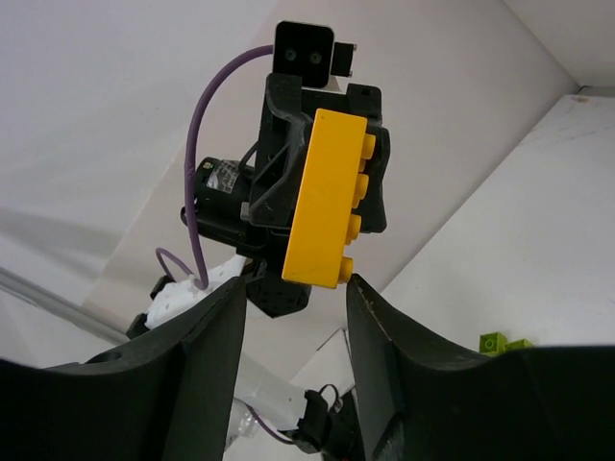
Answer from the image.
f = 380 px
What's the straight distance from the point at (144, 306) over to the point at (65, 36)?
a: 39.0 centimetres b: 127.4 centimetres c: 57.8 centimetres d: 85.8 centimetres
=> c: 57.8 centimetres
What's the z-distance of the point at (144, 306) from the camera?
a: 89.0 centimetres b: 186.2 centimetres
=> a: 89.0 centimetres
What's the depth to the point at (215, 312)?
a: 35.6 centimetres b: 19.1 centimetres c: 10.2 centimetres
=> c: 10.2 centimetres
